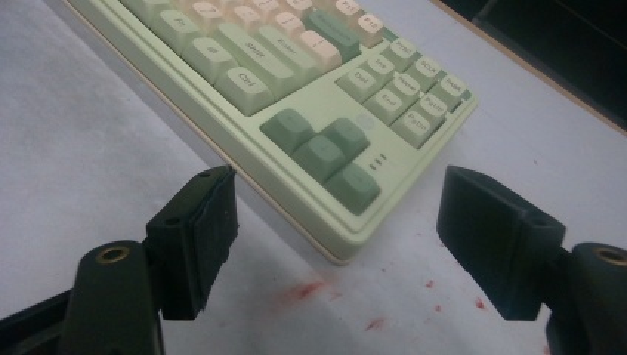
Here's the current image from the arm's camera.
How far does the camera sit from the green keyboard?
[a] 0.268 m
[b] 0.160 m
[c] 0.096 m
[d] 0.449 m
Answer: b
